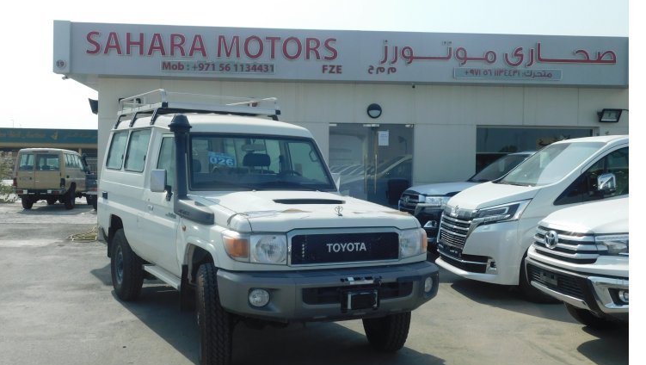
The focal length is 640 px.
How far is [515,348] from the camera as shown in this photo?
235 inches

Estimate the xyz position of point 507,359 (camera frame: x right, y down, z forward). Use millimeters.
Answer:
(1596, 1534, 5628)

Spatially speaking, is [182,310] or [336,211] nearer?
[336,211]

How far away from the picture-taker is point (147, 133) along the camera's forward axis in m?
7.04

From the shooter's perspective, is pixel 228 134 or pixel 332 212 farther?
pixel 228 134

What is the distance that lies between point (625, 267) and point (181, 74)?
11.2 metres

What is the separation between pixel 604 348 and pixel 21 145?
175 ft

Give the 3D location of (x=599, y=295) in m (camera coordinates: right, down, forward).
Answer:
(2.23, 0.92, 5.27)

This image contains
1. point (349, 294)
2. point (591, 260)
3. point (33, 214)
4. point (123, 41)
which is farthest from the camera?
point (33, 214)

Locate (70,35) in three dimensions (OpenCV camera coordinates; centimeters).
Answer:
(-558, -324, 1408)

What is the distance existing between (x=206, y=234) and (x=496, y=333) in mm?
3190

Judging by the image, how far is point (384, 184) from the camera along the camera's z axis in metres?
15.2

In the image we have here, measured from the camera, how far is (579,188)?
7794mm

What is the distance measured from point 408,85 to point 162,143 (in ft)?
31.7

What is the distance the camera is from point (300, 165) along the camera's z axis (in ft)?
21.2

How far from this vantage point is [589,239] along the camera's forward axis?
551 cm

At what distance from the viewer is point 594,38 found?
601 inches

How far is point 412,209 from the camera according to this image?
1143cm

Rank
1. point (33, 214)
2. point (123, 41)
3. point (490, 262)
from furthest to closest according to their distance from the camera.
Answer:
point (33, 214)
point (123, 41)
point (490, 262)

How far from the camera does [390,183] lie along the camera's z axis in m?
15.0

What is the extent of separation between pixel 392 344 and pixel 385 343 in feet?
0.21

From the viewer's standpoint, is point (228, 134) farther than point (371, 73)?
No

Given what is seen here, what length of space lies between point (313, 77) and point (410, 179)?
11.0ft
